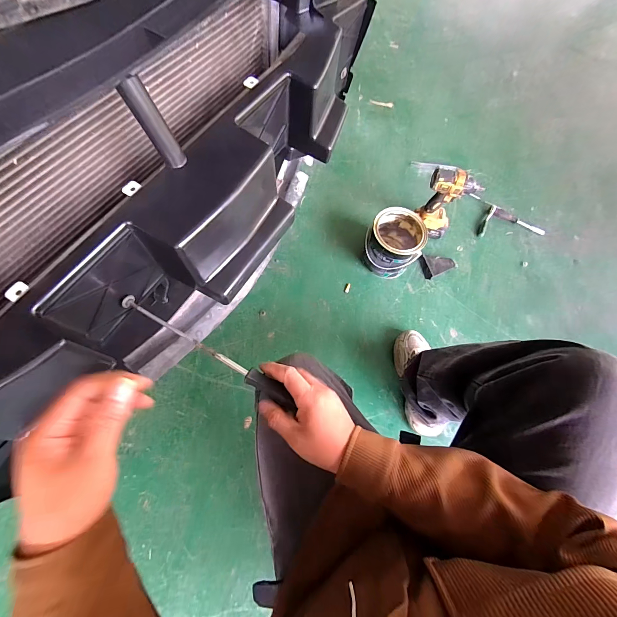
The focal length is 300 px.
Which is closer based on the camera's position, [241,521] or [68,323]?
[68,323]

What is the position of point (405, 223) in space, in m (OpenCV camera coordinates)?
(0.304, -0.267, 0.957)

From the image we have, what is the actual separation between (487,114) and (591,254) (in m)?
0.72

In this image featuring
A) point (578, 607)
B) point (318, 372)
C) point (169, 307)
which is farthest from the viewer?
point (169, 307)

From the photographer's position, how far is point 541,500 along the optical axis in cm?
31.0

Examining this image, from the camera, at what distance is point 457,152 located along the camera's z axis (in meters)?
1.23

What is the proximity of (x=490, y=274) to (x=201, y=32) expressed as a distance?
1005mm

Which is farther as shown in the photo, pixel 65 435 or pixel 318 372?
pixel 318 372

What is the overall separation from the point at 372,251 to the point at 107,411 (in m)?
0.80

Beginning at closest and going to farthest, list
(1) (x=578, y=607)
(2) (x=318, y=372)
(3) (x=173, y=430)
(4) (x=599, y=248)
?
(1) (x=578, y=607) → (2) (x=318, y=372) → (3) (x=173, y=430) → (4) (x=599, y=248)

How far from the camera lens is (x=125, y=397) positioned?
27.7cm

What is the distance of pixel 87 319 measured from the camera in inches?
15.31

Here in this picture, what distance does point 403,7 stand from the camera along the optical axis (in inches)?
61.21

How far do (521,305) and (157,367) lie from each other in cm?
108.1

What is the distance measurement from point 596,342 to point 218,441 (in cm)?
115.1

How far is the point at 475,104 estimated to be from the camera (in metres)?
1.29

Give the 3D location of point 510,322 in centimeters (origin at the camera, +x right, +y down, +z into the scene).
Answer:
(64.9, 4.5, 97.9)

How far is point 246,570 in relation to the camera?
68.4 cm

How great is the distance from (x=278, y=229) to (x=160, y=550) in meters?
0.76

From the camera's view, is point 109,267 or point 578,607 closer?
point 578,607

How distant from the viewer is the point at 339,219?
1066 millimetres

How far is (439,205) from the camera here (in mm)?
951

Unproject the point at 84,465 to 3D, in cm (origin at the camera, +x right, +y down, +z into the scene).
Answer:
(-18.4, 12.9, 25.1)
